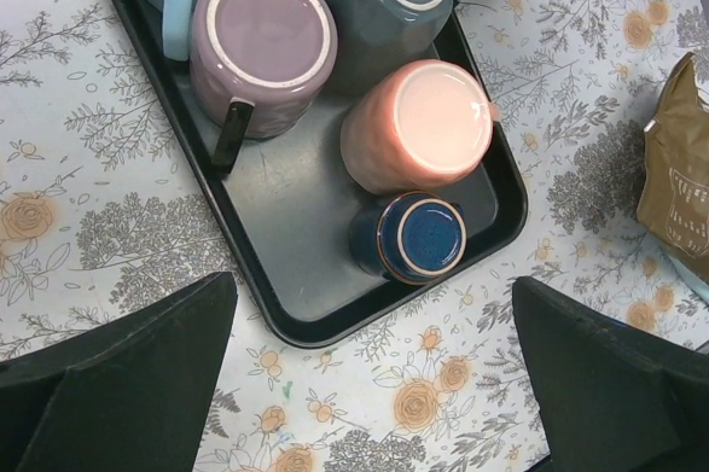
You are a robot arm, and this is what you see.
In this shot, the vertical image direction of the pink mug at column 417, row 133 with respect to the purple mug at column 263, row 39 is down.
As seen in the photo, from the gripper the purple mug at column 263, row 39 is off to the left.
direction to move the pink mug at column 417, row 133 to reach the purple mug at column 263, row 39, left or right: left
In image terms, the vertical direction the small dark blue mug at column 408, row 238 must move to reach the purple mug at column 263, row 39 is up.
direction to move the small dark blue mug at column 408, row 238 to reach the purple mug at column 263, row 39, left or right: left
